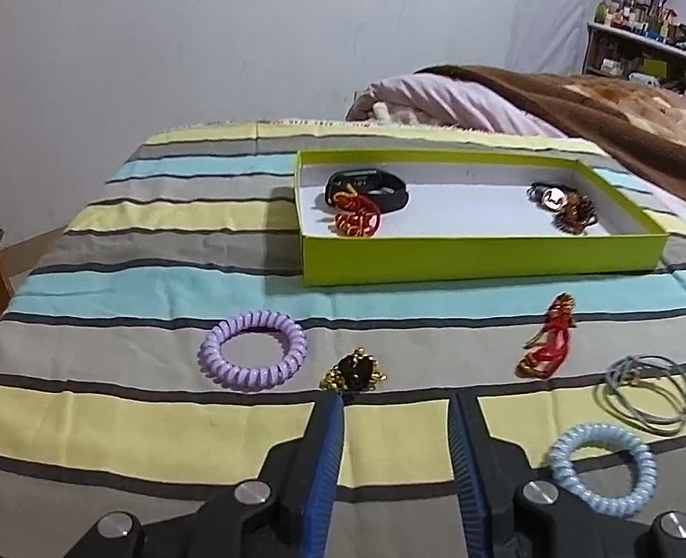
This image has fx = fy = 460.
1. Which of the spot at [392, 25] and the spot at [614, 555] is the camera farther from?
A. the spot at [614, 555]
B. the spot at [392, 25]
B
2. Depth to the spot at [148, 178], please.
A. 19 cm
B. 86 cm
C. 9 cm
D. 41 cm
D
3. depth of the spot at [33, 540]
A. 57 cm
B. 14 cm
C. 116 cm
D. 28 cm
B
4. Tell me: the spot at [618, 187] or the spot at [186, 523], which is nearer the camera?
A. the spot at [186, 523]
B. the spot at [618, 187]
A
